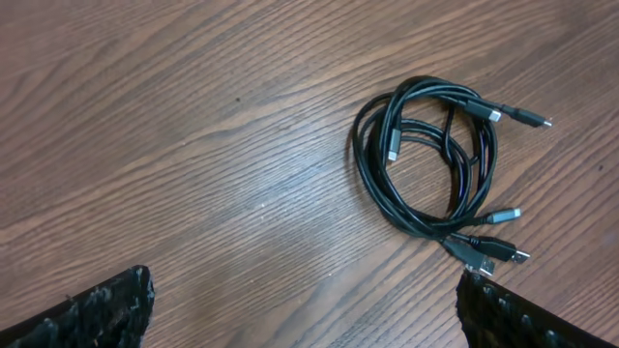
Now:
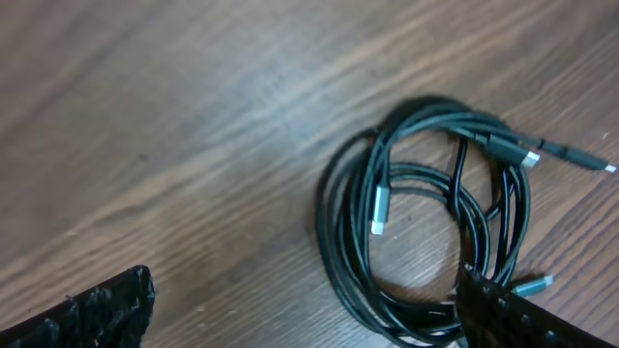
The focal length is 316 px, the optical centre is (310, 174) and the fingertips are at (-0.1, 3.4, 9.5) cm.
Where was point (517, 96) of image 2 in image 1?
[488, 87]
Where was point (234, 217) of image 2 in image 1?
[293, 144]
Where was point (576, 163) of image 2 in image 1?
[526, 123]
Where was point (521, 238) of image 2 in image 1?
[492, 171]
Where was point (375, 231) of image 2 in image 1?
[391, 157]
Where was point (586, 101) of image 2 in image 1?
[536, 94]
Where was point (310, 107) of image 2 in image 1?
[349, 81]
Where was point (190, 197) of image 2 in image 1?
[264, 128]
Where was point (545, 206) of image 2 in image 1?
[511, 162]
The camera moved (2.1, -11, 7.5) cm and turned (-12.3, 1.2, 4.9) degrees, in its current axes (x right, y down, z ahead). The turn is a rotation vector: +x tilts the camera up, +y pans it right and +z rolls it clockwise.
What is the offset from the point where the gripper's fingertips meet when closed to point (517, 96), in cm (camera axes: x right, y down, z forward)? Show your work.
Same point in image 1: (488, 87)
Lens distortion: small
With the camera's turn undone = (488, 87) rotated by (12.3, -1.2, -4.9) degrees = (484, -7)
Disparity in y = -7 - 96 = -103 px
Pixels from centre = -7 - 174 = -181 px
Depth = (focal length * move down - pixels from centre * move ahead) / disparity = (316 * (-11) - (-181) * 7.5) / (-103) = (-3476 - (-1357.5)) / (-103) = -2118.5 / (-103) = 20.6 cm
Right of the camera ≈ 13.7 cm
Down from the camera ≈ -5.2 cm
Offset = (right, down, depth) - fingertips = (13.7, -5.2, 20.6) - (-0.1, 3.4, 9.5) = (13.8, -8.6, 11.1) cm
Between the fingers? no
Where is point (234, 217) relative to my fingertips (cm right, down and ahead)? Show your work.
Same point in image 1: (293, 144)
Lens distortion: small
With the camera's turn undone = (293, 144) rotated by (12.3, -1.2, -4.9) degrees = (280, 75)
Disparity in y = 75 - 217 = -142 px
Pixels from centre = 75 - 174 = -99 px
Depth = (focal length * move down - pixels from centre * move ahead) / disparity = (316 * (-11) - (-99) * 7.5) / (-142) = (-3476 - (-742.5)) / (-142) = -2733.5 / (-142) = 19.2 cm
Right of the camera = (x - centre x) * depth / focal length = (234 - 310) * 19.2 / 316 = -4.6 cm
Down from the camera = (y - centre y) * depth / focal length = (217 - 174) * 19.2 / 316 = 2.6 cm
Offset = (right, down, depth) - fingertips = (-4.6, 2.6, 19.2) - (-0.1, 3.4, 9.5) = (-4.5, -0.8, 9.7) cm
Between the fingers? no
